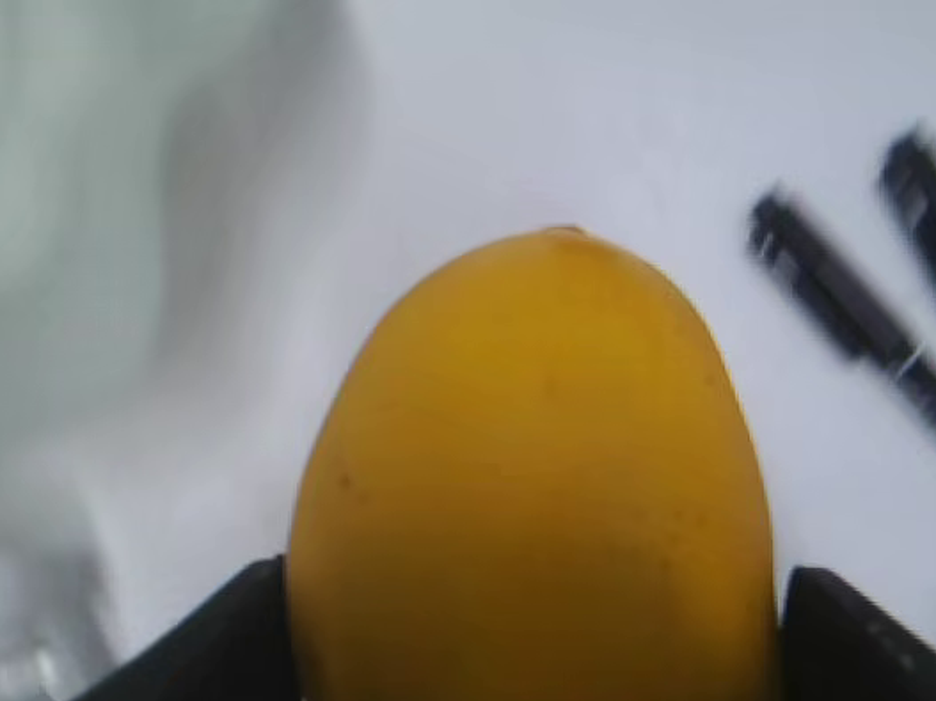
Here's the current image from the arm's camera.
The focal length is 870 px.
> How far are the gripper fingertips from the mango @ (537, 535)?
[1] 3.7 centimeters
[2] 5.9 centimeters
[1]
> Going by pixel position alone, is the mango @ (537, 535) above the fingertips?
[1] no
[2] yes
[2]
